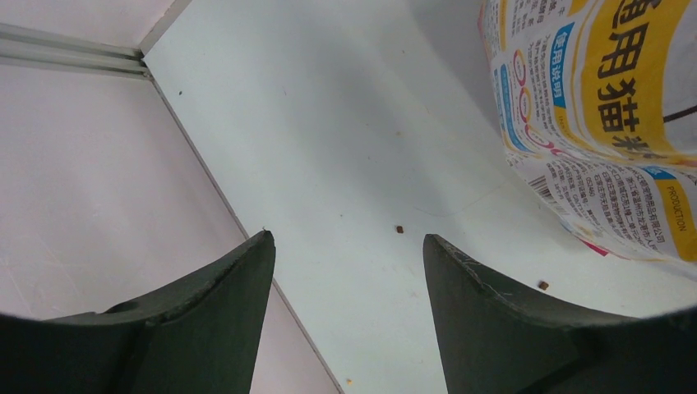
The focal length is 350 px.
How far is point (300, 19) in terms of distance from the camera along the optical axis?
40.5cm

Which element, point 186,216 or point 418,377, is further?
point 186,216

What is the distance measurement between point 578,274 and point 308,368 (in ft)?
1.203

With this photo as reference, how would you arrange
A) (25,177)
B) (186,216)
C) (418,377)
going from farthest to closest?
(186,216)
(418,377)
(25,177)

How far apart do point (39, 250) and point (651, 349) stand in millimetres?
442

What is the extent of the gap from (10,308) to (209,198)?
25.3cm

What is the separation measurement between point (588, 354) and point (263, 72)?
449 mm

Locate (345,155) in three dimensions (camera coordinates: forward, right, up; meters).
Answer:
(0.420, -0.007, 0.050)

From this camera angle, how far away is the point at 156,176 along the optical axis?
47.6 centimetres

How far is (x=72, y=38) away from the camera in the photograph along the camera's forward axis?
441 mm

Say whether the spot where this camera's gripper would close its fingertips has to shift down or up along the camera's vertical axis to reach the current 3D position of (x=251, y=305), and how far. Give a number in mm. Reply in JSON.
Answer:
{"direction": "down", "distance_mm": 18}

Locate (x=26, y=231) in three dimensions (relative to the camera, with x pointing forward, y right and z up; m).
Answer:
(0.332, -0.309, -0.032)

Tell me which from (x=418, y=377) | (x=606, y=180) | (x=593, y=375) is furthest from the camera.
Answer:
(x=418, y=377)

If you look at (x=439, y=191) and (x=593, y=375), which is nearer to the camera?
(x=593, y=375)

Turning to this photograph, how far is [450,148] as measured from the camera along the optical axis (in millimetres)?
376

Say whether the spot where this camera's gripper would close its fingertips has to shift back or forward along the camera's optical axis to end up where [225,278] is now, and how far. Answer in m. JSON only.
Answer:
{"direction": "back", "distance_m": 0.055}

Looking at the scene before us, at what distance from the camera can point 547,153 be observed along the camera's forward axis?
0.199 m

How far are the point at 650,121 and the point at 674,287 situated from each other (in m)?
0.334

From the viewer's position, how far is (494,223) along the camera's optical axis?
376 mm

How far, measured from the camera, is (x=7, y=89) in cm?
38.1

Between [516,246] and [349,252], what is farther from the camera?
[349,252]

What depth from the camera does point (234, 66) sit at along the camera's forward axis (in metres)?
0.449

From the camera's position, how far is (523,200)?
361mm

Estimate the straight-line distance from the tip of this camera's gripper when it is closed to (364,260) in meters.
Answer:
0.298

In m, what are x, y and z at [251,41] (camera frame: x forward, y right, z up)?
(0.433, -0.122, 0.193)

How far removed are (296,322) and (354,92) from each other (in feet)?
1.082

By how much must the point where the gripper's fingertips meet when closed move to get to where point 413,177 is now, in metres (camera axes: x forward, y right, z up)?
(0.247, 0.072, 0.040)
